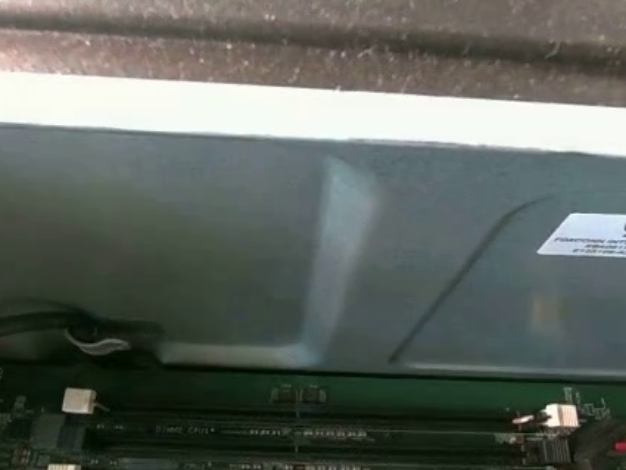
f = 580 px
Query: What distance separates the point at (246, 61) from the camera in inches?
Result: 2.1 inches.
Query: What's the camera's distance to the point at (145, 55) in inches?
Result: It's 2.1 inches away.
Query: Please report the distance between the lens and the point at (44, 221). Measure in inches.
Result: 4.1 inches.
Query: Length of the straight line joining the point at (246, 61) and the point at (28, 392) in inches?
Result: About 6.6 inches apart.
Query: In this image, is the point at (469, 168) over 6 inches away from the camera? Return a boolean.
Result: False
